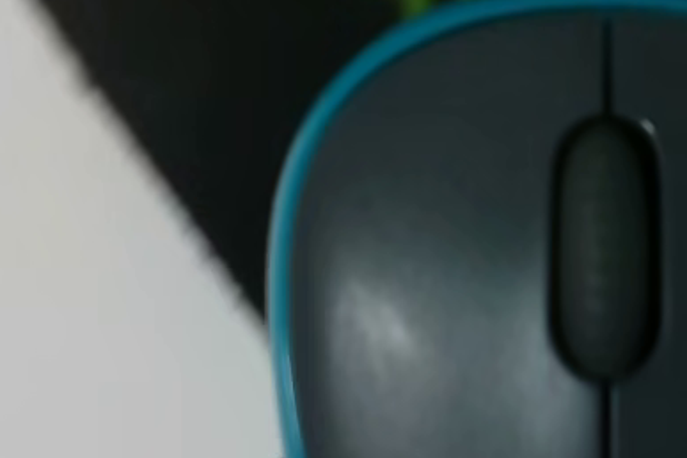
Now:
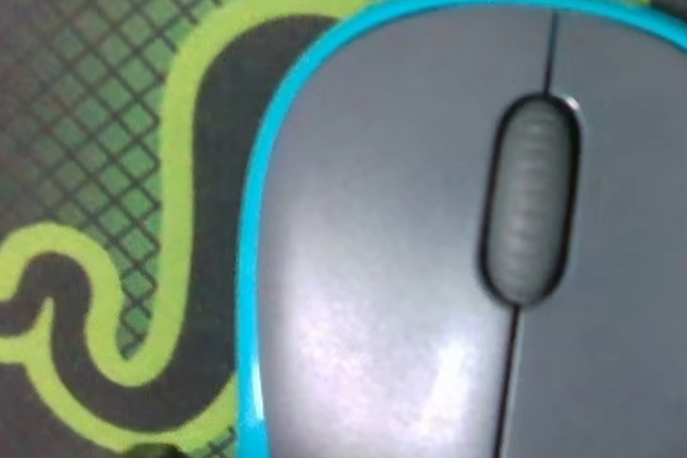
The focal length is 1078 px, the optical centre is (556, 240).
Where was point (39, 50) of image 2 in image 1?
out of view
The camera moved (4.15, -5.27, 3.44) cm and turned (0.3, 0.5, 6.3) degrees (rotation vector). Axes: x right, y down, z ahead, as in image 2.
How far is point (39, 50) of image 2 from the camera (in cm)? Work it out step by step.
In image 1: out of view, so can't triangulate
Depth ≈ 12.6 cm
